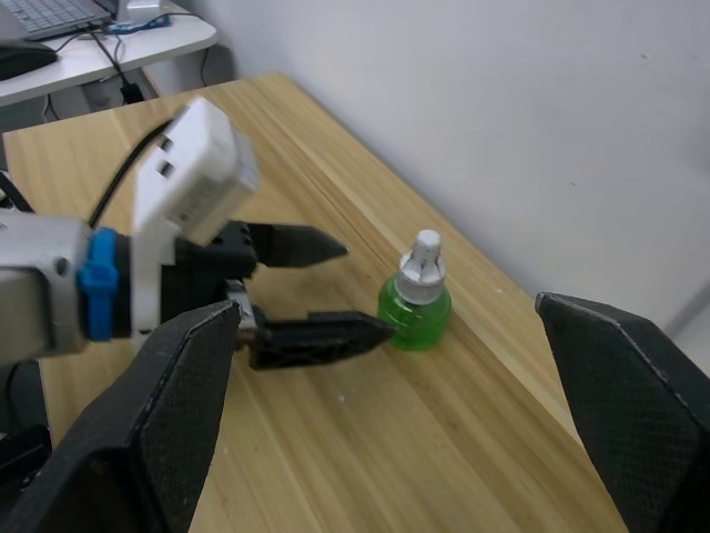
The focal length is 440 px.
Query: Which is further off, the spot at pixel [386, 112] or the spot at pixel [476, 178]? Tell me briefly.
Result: The more distant is the spot at pixel [386, 112].
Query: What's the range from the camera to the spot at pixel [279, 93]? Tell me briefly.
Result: The depth is 48.2 centimetres.
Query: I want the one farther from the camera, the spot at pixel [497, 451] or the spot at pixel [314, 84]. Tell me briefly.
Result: Farther: the spot at pixel [314, 84]
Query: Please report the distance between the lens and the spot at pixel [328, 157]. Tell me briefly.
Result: It's about 39.7 centimetres away.
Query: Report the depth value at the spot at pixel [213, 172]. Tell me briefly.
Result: Around 15.4 centimetres.
